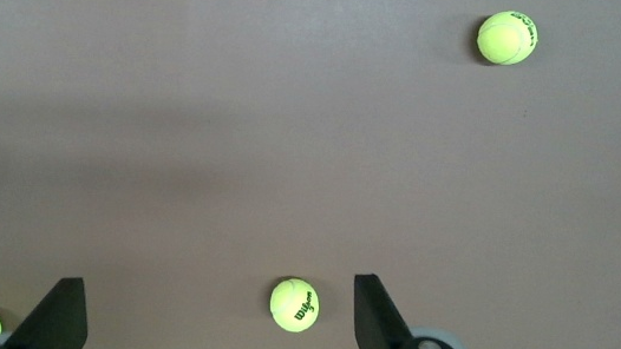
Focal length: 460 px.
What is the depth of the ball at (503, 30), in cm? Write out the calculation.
True size ≈ 6.4 cm
Opposite edges: (495, 14), (518, 60)
Size in pixels = sqrt((518 - 495)^2 + (60 - 14)^2) = 51 px
Depth = focal length * true size / size in pixels = 460 * 6.4 / 51 = 57.7 cm
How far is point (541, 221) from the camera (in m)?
0.643
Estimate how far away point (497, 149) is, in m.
0.628
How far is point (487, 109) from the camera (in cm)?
62.0
